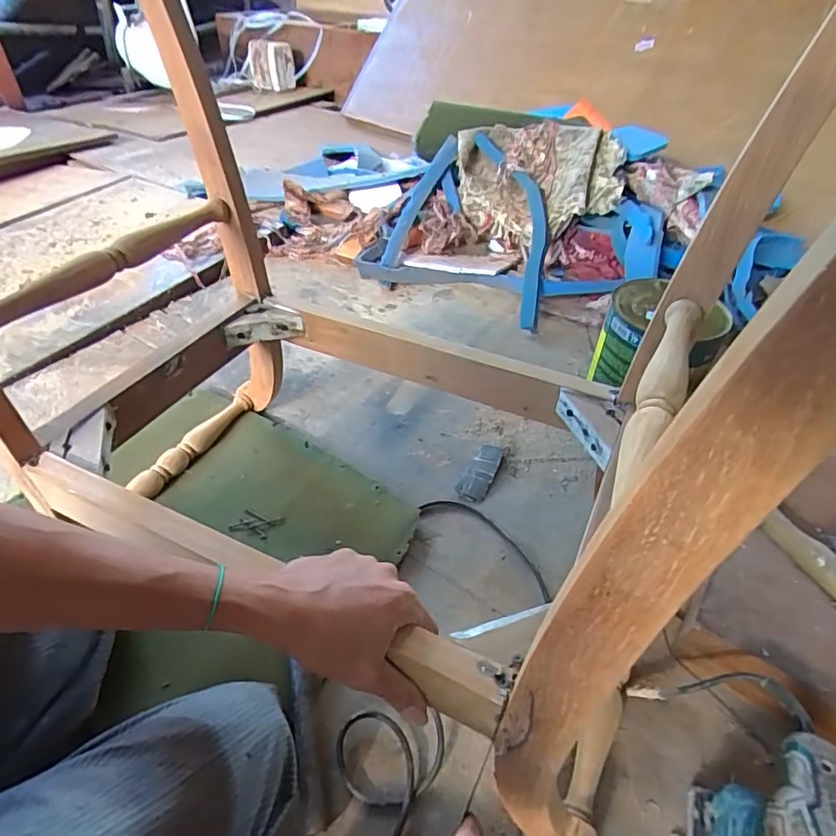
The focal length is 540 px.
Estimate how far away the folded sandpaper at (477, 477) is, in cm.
80.8
